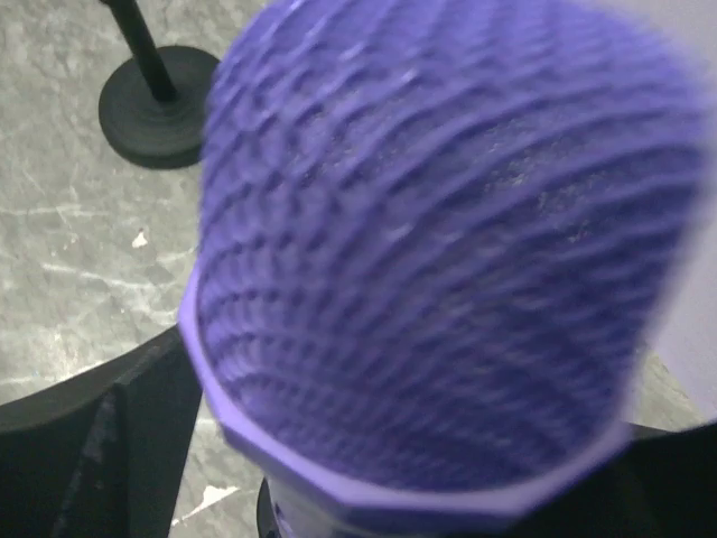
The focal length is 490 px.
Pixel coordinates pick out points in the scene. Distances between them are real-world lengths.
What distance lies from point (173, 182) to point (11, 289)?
0.13 m

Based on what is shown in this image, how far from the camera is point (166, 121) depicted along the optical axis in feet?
1.16

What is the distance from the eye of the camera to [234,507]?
0.28 metres

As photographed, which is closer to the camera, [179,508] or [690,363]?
[179,508]

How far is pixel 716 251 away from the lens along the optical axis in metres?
0.26

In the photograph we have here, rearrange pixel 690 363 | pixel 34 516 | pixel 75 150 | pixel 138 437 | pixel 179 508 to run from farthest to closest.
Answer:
pixel 75 150, pixel 690 363, pixel 179 508, pixel 138 437, pixel 34 516

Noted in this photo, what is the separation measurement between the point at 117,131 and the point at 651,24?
1.123 feet

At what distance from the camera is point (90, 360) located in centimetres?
30.6

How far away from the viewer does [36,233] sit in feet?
1.10

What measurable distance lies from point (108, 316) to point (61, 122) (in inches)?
6.74

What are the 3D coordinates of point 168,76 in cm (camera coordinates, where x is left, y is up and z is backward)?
(13.9, 14.0, -34.4)

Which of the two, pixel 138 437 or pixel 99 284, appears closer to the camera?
pixel 138 437

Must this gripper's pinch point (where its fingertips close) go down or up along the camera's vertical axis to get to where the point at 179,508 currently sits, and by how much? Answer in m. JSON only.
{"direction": "down", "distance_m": 0.123}

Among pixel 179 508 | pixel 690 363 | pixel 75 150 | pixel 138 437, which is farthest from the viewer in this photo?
pixel 75 150

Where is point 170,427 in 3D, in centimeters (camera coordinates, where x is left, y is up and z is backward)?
(4.5, -3.8, -11.3)

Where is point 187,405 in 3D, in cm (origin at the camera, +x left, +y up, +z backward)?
(4.5, -3.6, -12.5)

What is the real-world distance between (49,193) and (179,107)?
11.7cm

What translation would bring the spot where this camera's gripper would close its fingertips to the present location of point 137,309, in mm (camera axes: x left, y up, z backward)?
(134, -10, -170)

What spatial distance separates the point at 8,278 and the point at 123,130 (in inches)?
5.26

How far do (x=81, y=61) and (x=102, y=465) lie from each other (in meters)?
0.42

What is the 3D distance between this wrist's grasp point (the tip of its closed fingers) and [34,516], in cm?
9.3

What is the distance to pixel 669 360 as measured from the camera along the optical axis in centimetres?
31.8

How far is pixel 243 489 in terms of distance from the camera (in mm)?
284

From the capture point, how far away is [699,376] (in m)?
0.30

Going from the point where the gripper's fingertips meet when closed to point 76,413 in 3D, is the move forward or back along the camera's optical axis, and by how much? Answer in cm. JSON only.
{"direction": "back", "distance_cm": 7.6}

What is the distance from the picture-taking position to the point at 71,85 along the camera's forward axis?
0.38 m
